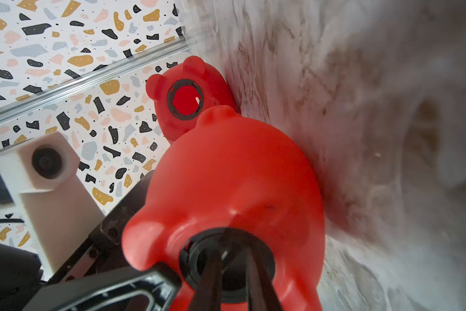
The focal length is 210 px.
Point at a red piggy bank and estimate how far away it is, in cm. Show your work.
Pixel: (191, 88)
Edge pixels: (155, 112), (223, 77)
Apparent size = sqrt((223 - 155)^2 + (112 - 77)^2) = 76 px
Real size ≈ 9.0 cm
Depth = focal length * real size / apparent size = 210 * 9.0 / 76 = 24.9 cm
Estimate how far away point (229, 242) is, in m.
0.09
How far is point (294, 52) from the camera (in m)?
0.10
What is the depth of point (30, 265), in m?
0.17
